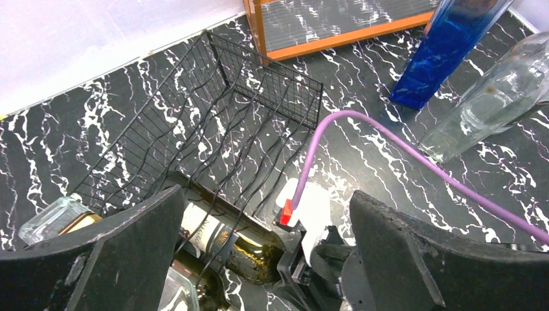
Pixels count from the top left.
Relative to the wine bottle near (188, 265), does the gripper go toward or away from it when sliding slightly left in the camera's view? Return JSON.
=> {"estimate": "toward"}
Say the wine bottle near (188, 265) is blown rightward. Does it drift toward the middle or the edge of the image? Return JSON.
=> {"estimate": "the middle"}
